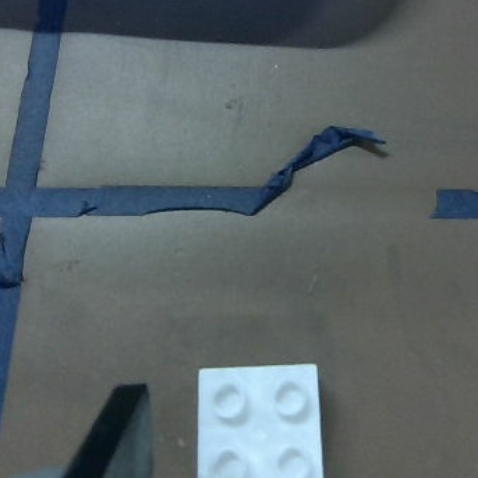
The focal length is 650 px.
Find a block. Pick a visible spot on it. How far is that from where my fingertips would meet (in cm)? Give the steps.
Where the fingertips would meet: at (343, 397), depth ≈ 16.0 cm
Block: at (259, 450), depth ≈ 16.7 cm
Forward = object depth - fingertip depth = 16.7 - 16.0 = 0.7 cm
Right of the fingertips ≈ -2.1 cm
Down from the fingertips ≈ 1.6 cm
Distance = sqrt(forward^2 + right^2 + down^2) = sqrt(0.7^2 + (-2.1)^2 + 1.6^2) = 2.7 cm
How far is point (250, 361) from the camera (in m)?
0.194
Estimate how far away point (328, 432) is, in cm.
18.7
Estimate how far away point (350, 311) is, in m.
0.200
